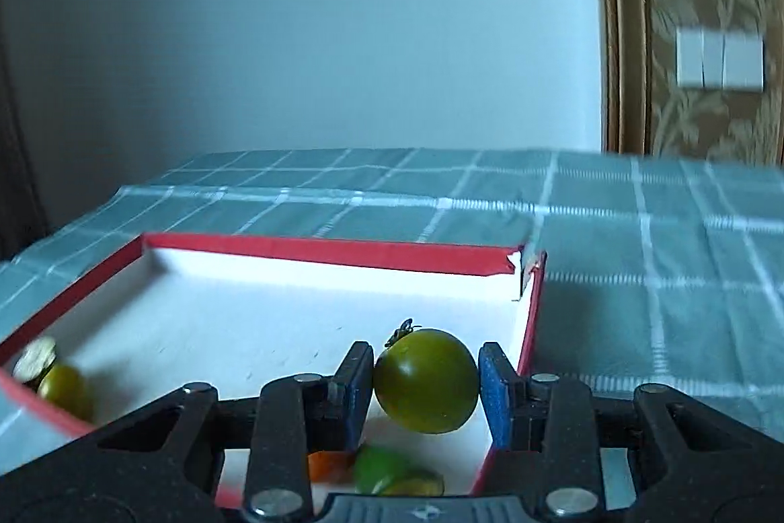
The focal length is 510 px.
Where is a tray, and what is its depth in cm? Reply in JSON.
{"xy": [234, 312], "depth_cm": 32.5}
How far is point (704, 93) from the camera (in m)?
0.72
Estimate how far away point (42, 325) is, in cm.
28.0
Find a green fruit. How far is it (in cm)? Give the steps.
Pixel: (424, 375)
Endpoints: (398, 423), (458, 339)
Size in pixels = √((458 − 398)² + (423 − 339)²) = 103 px
Actual size ≈ 2.8 cm
Distance = focal length × actual size ÷ size in pixels = 510 × 2.8 ÷ 103 = 13.9 cm
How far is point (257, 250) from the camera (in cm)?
35.8
